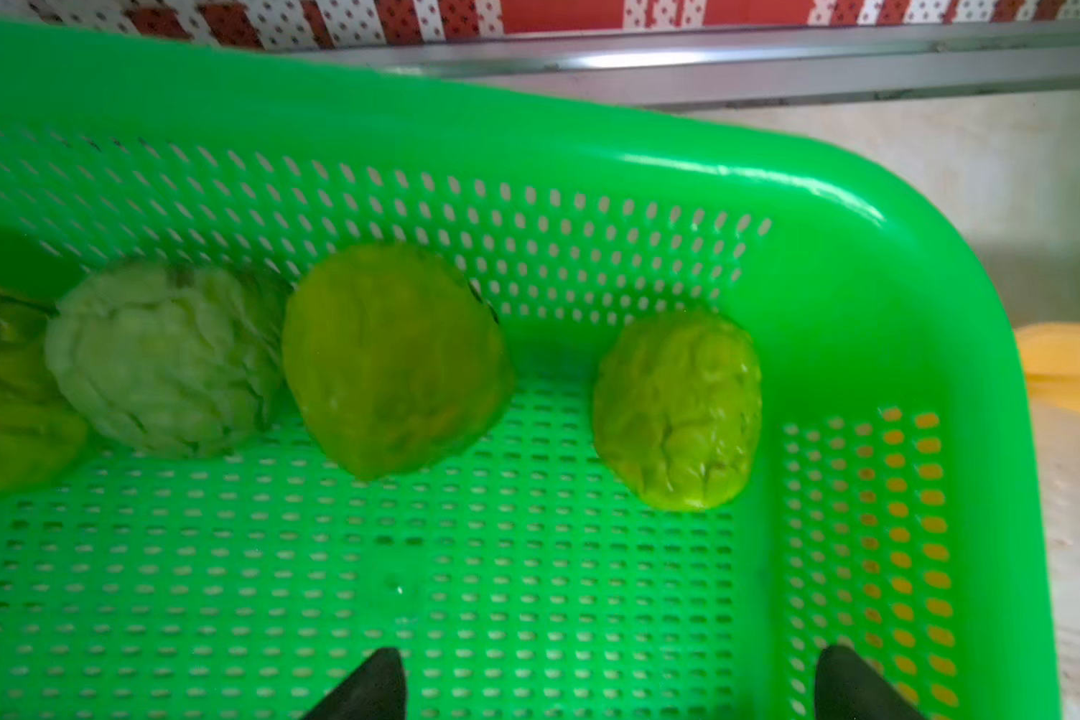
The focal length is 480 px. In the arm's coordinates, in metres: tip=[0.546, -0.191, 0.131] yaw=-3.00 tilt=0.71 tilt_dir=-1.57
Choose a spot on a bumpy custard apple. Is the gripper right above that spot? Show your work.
Bumpy custard apple: at (676, 395)
Where the gripper would land: (576, 597)
Offset right in the image ≈ 0.025 m
Offset up in the image ≈ 0.064 m
Image right, in the arm's axes = (cos(yaw), sin(yaw)) = (cos(-3.00), sin(-3.00)) = (-0.990, -0.141)
Image up, in the arm's axes = (-sin(yaw), cos(yaw)) = (0.141, -0.990)
Move = offset right × image right + offset up × image up = 0.025 × (-0.990, -0.141) + 0.064 × (0.141, -0.990) = (-0.016, -0.067) m
Goal = tip + move = (0.546, -0.191) + (-0.016, -0.067) = (0.530, -0.258) m
Length of the move = √((-0.016)² + (-0.067)²) = 0.069 m
Lined up (within 0.02 m)? 0.069 ≥ 0.02, so no
